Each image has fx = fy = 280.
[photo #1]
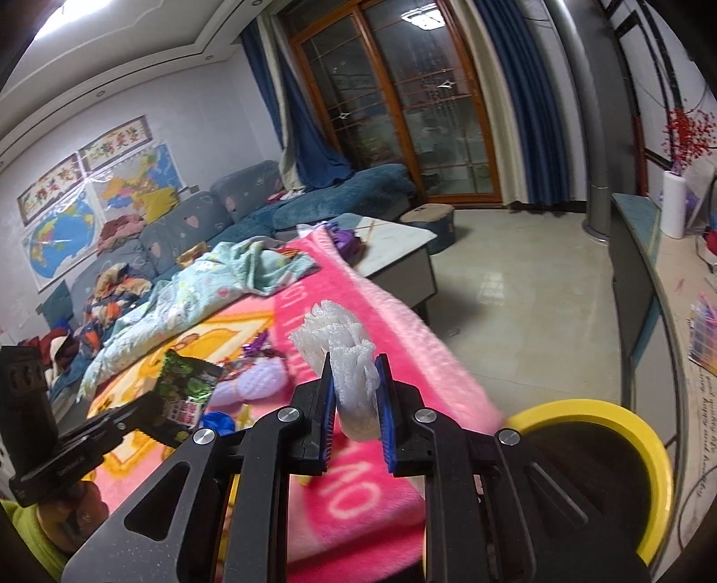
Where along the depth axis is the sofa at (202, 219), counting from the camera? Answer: 2.36 meters from the camera.
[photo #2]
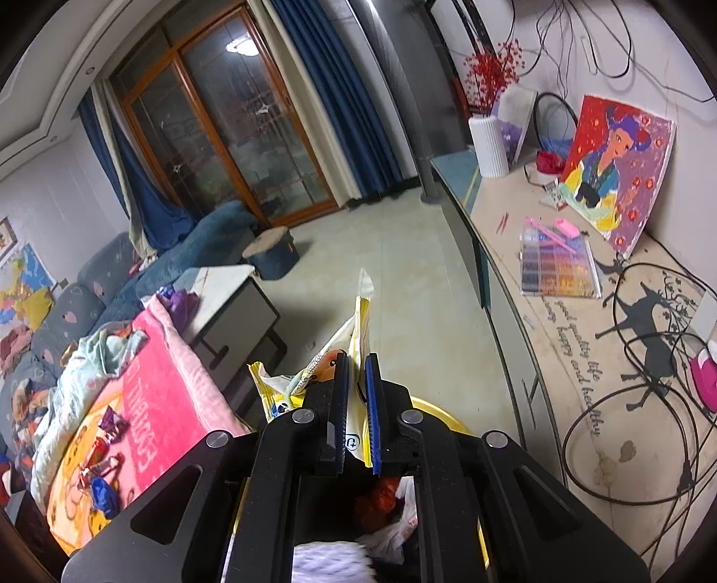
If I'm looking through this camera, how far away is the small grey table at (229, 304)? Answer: 0.88 meters from the camera.
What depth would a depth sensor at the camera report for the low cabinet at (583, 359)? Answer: 0.26 meters.
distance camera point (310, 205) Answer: 2.41 meters.
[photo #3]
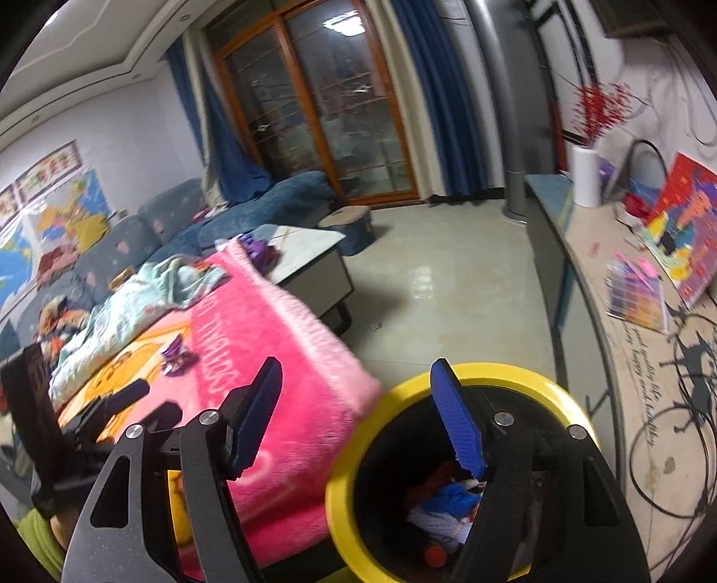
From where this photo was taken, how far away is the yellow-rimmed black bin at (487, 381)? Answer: 0.28 meters or so.
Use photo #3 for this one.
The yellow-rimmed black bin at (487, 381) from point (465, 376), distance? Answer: Somewhere around 0.03 meters.
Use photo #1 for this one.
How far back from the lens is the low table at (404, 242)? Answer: Roughly 0.92 meters from the viewpoint.
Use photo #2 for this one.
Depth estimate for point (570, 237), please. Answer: Somewhere near 0.39 meters.
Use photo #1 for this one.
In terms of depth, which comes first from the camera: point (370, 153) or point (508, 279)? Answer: The nearer one is point (508, 279).
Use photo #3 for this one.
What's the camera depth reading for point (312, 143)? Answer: Around 2.31 meters.
